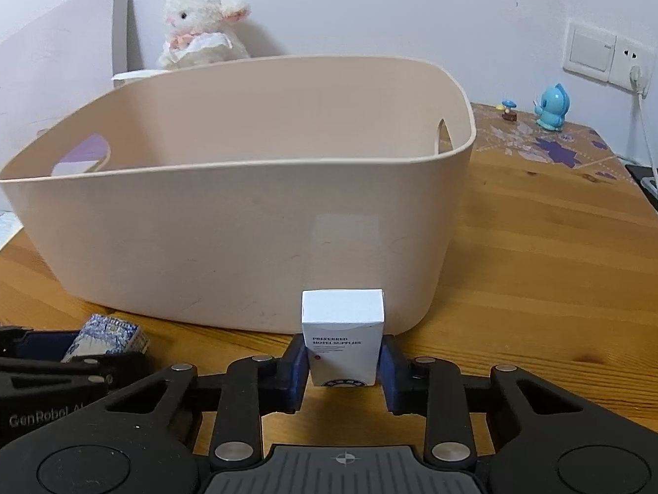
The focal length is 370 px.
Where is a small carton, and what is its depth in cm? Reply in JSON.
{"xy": [340, 321], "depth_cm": 12.2}
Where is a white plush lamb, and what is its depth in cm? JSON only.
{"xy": [200, 12], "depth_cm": 43.7}
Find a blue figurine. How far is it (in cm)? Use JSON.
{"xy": [553, 107], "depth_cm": 44.8}
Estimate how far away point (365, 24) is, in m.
0.51
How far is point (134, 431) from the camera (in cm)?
5.7
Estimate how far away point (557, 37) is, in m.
0.44
